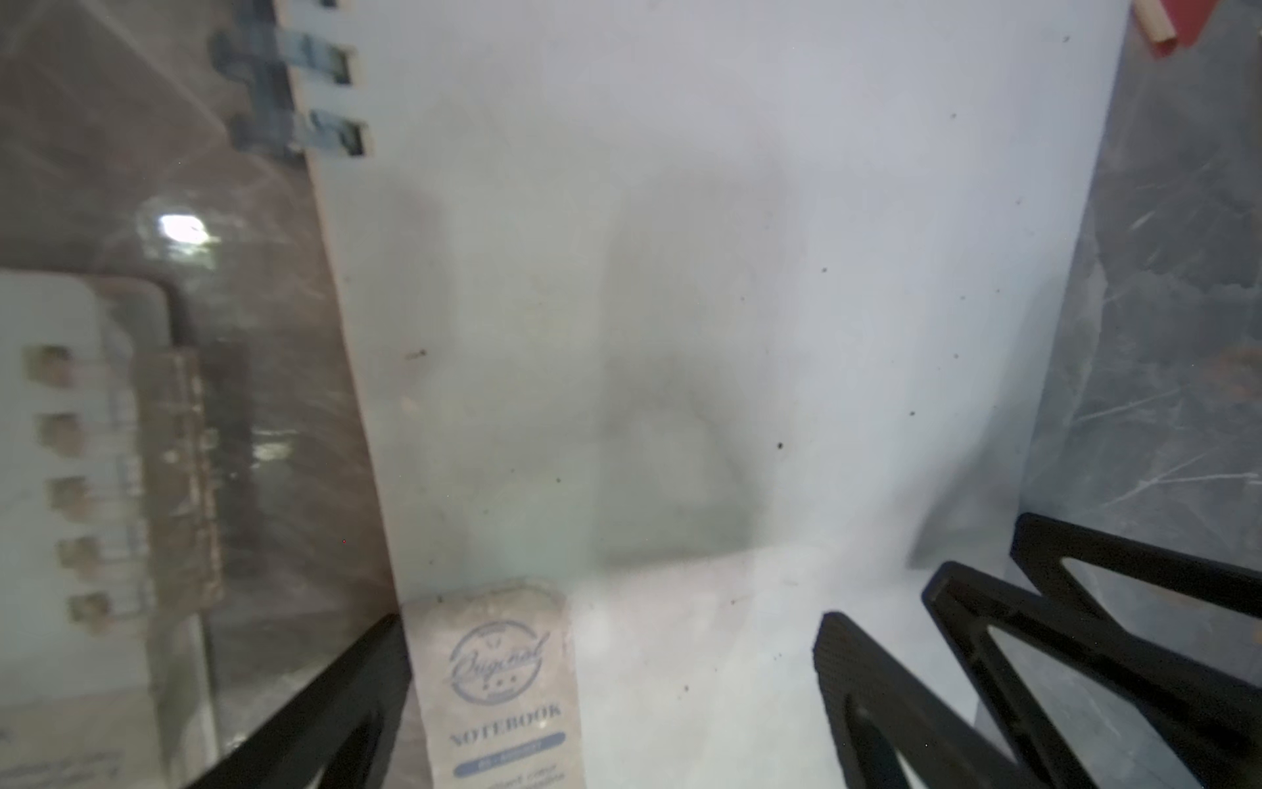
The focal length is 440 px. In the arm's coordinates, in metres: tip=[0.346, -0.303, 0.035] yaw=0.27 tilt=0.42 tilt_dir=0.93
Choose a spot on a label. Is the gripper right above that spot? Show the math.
Label: at (488, 642)
Where the gripper would land: (597, 592)
Gap right in the image ≈ -0.027 m
Gap up in the image ≈ -0.006 m
Image right, in the arm's axes = (cos(yaw), sin(yaw)) = (cos(0.27), sin(0.27)) = (0.964, 0.267)
Image up, in the arm's axes = (-sin(yaw), cos(yaw)) = (-0.267, 0.964)
Move = gap right * image right + gap up * image up = -0.027 * (0.964, 0.267) + (-0.006) * (-0.267, 0.964) = (-0.024, -0.013) m
Goal = tip + move = (0.346, -0.303) + (-0.024, -0.013) = (0.322, -0.316) m
Distance to move = sqrt((-0.024)^2 + (-0.013)^2) = 0.027 m
Lined up (within 0.02 m)? 0.027 >= 0.02, so no
